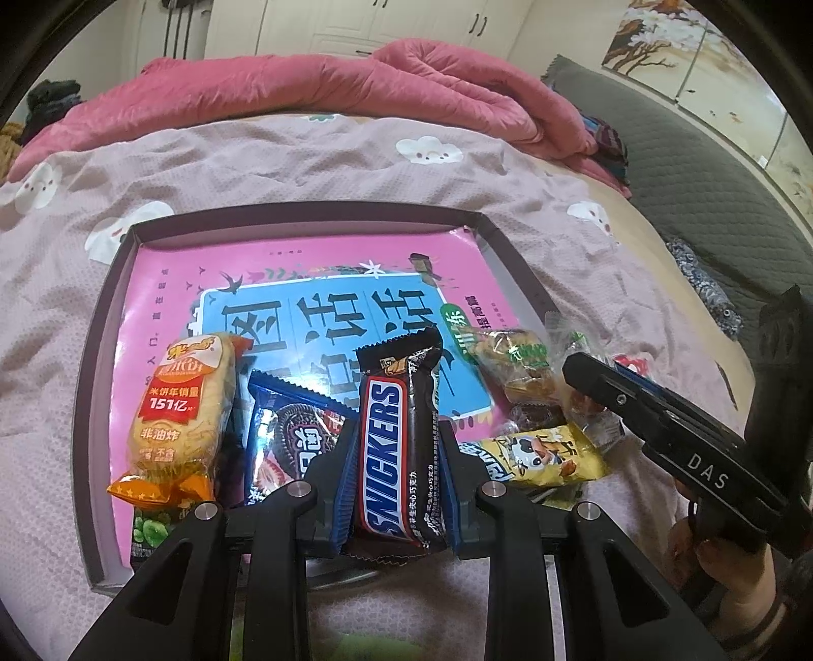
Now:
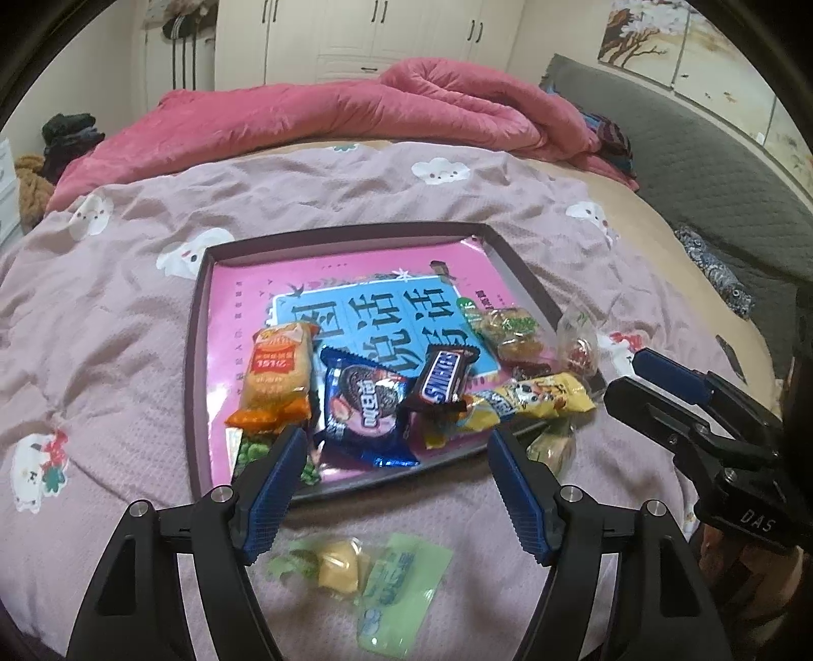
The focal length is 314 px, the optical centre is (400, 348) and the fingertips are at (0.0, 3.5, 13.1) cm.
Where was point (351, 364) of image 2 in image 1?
[289, 402]
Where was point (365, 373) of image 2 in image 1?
[308, 417]
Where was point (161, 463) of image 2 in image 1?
[65, 511]
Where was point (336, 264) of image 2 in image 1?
[289, 250]
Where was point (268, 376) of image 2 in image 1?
[159, 428]
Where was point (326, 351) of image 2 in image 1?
[257, 376]
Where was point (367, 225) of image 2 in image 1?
[334, 202]
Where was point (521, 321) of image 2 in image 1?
[531, 348]
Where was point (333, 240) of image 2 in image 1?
[288, 220]
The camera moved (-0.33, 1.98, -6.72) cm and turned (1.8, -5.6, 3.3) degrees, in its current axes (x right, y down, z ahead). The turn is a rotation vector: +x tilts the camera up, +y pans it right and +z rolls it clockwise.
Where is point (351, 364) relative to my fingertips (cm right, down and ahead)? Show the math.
In image 1: (289, 402)
Lens distortion: small
With the camera's turn undone = (289, 402) rotated by (-1.8, 5.6, -3.3) degrees = (325, 416)
Shift in y = 416 - 364 = 52 px
Pixels from centre = 416 - 348 = 68 px
Depth = (focal length · move down - pixels from centre · move ahead) / shift = (314 · 1.98 - 68 · (-6.72)) / 52 = (621.72 - (-456.96)) / 52 = 1078.68 / 52 = 20.7 cm
Right of the camera = (x - centre x) · depth / focal length = (351 - 400) · 20.7 / 314 = -3.2 cm
Down from the camera = (y - centre y) · depth / focal length = (364 - 348) · 20.7 / 314 = 1.1 cm
Offset = (right, down, depth) - fingertips = (-3.2, 1.1, 20.7) - (0.0, 3.5, 13.1) = (-3.2, -2.4, 7.6) cm
Would closing now pinch that exact spot? no
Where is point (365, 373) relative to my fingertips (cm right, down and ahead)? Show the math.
In image 1: (308, 417)
Lens distortion: small
With the camera's turn undone = (308, 417) rotated by (-1.8, 5.6, -3.3) degrees = (344, 430)
Shift in y = 430 - 373 = 57 px
Pixels from centre = 430 - 348 = 82 px
Depth = (focal length · move down - pixels from centre · move ahead) / shift = (314 · 1.98 - 82 · (-6.72)) / 57 = (621.72 - (-551.04)) / 57 = 1172.76 / 57 = 20.6 cm
Right of the camera = (x - centre x) · depth / focal length = (365 - 400) · 20.6 / 314 = -2.3 cm
Down from the camera = (y - centre y) · depth / focal length = (373 - 348) · 20.6 / 314 = 1.6 cm
Offset = (right, down, depth) - fingertips = (-2.3, 1.6, 20.6) - (0.0, 3.5, 13.1) = (-2.3, -1.9, 7.5) cm
Would closing now pinch that exact spot? no
